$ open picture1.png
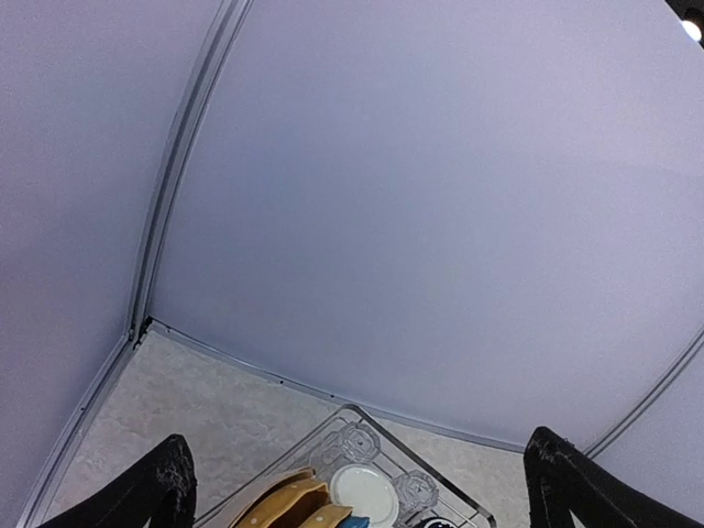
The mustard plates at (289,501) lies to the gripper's left.
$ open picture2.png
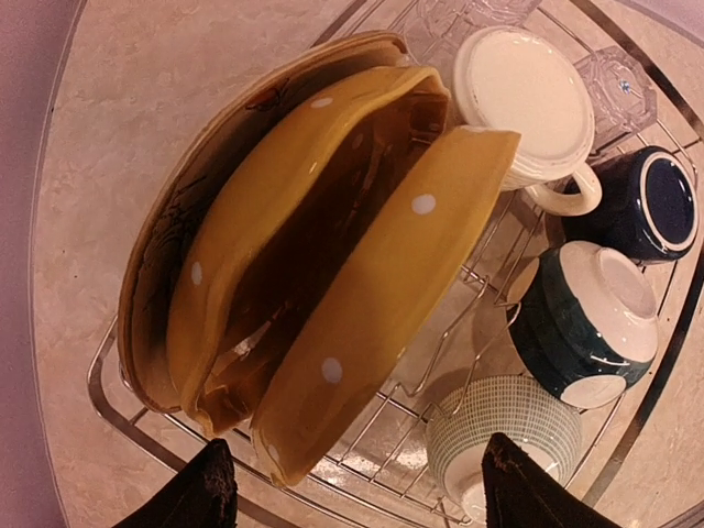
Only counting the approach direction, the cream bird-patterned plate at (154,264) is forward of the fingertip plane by 2.2 cm.
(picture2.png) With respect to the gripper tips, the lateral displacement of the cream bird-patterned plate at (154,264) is 5.4 cm left.
